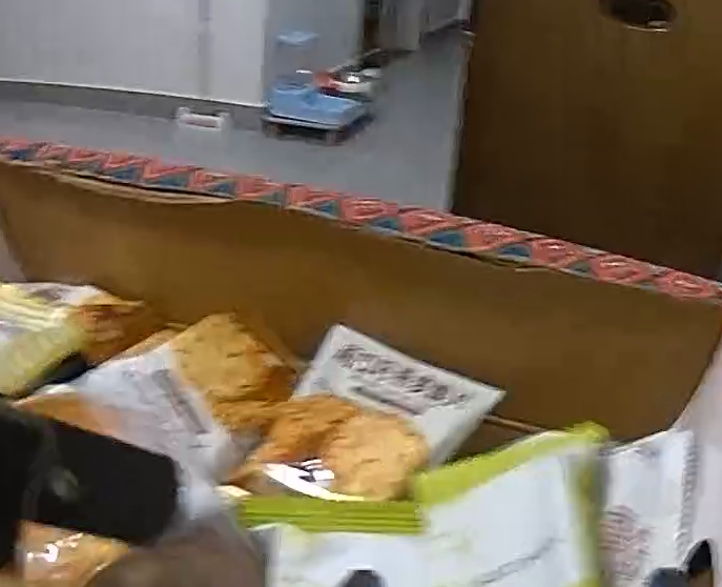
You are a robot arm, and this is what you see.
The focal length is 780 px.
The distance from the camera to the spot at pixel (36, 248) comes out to 33.2 cm.
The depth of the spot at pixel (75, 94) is 305.5 cm.
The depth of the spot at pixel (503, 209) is 101.6 cm.
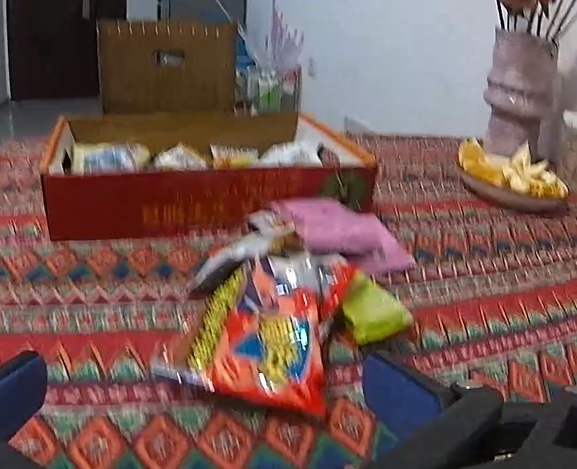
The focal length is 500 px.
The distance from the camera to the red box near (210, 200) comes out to 46.1 cm.
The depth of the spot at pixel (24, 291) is 35.4 cm.
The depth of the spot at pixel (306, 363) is 29.1 cm.
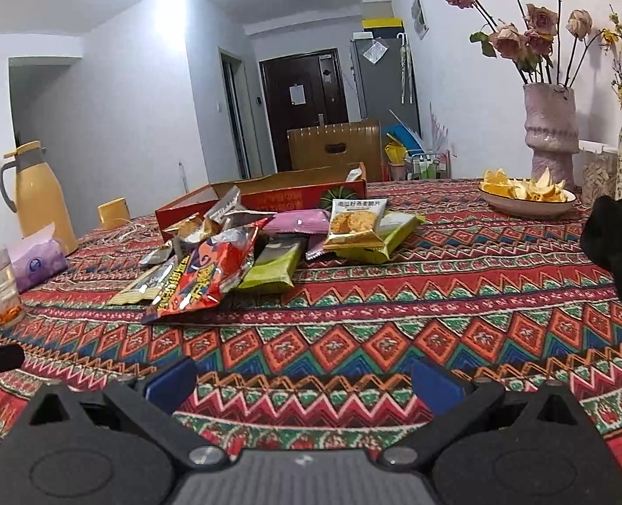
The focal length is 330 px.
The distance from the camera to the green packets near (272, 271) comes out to 31.5 cm.
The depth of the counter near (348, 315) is 26.1 cm.
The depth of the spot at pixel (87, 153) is 297.2 cm.
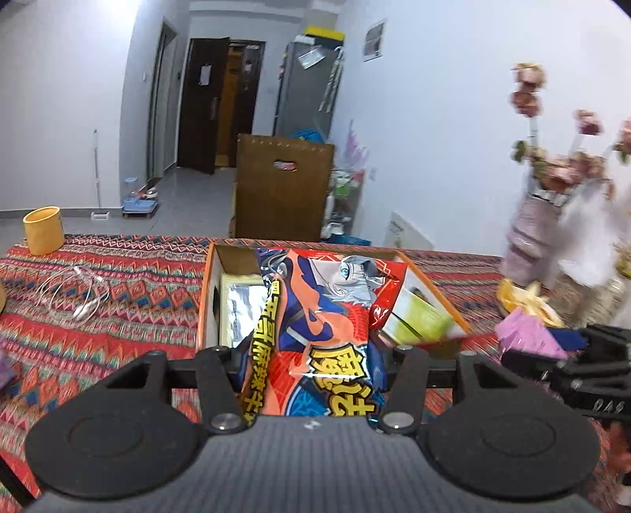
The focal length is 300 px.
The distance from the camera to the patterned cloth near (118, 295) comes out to 38.2 cm.
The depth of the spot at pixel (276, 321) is 13.3 cm.
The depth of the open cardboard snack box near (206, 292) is 32.9 cm.
